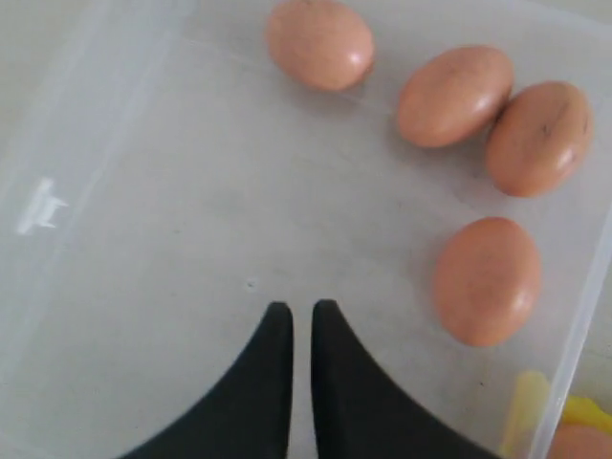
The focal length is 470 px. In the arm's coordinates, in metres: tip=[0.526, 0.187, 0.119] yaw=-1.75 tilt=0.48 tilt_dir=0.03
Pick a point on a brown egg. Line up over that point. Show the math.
Brown egg: pixel (488, 274)
Going straight down, the gripper lands at: (324, 299)
Offset right in the picture ≈ 0.069 m
Offset up in the picture ≈ 0.014 m
Picture right, in the arm's axes = (cos(yaw), sin(yaw)) = (cos(-1.75), sin(-1.75)) = (-0.178, -0.984)
Picture up, in the arm's axes = (-sin(yaw), cos(yaw)) = (0.984, -0.178)
Move = offset right * picture right + offset up * picture up = 0.069 * (-0.178, -0.984) + 0.014 * (0.984, -0.178) = (0.001, -0.070) m
Goal = tip + move = (0.526, 0.187) + (0.001, -0.070) = (0.527, 0.117) m
Length of the move = sqrt(0.001^2 + (-0.070)^2) = 0.070 m
Already lined up (within 0.02 m)? 0.070 >= 0.02, so no
